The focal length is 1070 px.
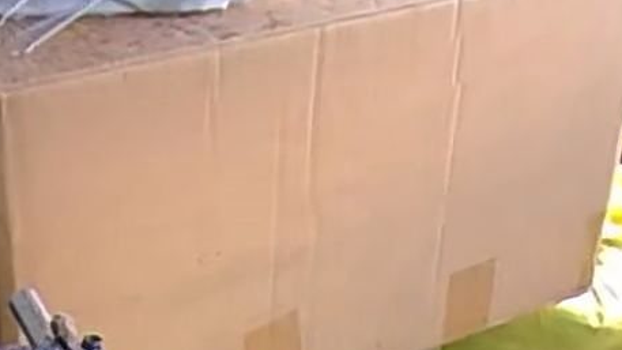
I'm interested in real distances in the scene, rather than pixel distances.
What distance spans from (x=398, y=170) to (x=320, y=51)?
11.7 centimetres

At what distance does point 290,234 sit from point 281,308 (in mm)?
59

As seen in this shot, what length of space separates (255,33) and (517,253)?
35.5 cm

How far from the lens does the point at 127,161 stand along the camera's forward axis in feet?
2.081

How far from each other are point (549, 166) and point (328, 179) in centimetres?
24.3

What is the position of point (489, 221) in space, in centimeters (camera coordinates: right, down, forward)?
(13.9, 3.7, 88.3)

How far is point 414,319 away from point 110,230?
0.268 m

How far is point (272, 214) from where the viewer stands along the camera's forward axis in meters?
0.723

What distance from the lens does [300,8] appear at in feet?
2.375

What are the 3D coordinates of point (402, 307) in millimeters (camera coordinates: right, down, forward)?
(66, 97, 808)

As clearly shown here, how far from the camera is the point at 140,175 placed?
646mm

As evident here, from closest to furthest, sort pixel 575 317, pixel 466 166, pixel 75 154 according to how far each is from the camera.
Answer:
pixel 75 154 → pixel 466 166 → pixel 575 317

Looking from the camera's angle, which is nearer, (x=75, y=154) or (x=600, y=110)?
(x=75, y=154)

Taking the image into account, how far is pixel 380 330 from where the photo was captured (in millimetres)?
815

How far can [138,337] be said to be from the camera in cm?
71.4

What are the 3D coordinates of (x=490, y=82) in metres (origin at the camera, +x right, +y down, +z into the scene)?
(0.131, -0.069, 0.826)

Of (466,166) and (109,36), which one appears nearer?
(109,36)

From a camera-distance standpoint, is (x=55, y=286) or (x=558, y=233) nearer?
(x=55, y=286)

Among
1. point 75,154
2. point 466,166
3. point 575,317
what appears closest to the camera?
point 75,154

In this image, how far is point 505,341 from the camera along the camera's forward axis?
1038 mm

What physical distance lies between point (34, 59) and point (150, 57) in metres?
0.071

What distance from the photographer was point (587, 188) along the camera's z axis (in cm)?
92.4

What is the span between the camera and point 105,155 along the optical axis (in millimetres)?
624
